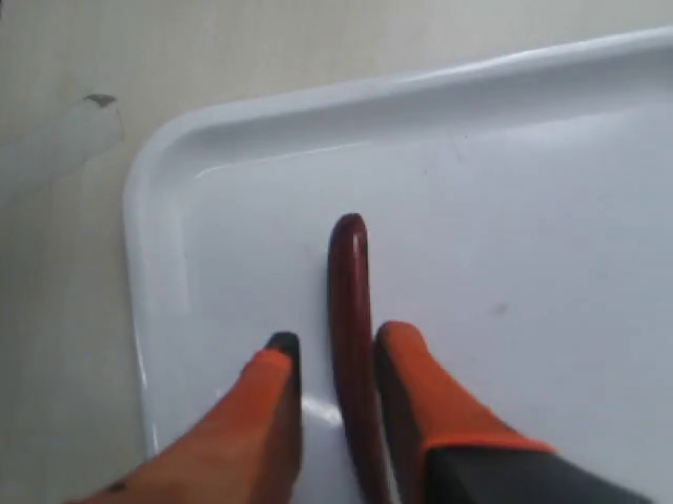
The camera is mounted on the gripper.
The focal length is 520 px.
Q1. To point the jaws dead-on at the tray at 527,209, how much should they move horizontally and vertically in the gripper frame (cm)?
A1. Move the gripper 5.7 centimetres right and 2.5 centimetres up.

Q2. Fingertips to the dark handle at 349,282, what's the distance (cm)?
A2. My estimate: 3.1 centimetres.

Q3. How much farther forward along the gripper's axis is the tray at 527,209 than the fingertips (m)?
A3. 0.048 metres more.

